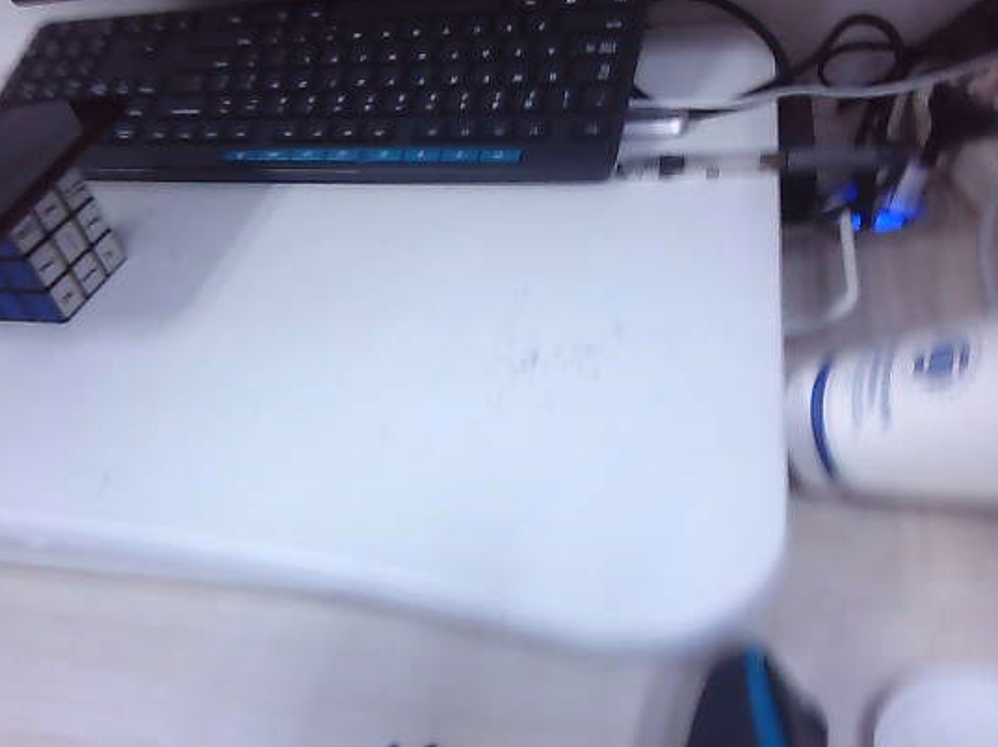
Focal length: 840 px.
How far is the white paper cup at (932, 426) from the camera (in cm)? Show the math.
Actual size ≈ 5.9 cm
Edges: (932, 329), (932, 498)
Apparent size = 498 − 329 = 169 px
Depth = focal length × actual size / apparent size = 840 × 5.9 / 169 = 29.3 cm
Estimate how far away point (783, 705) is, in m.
0.232
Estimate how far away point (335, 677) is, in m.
0.318
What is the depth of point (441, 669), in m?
0.314
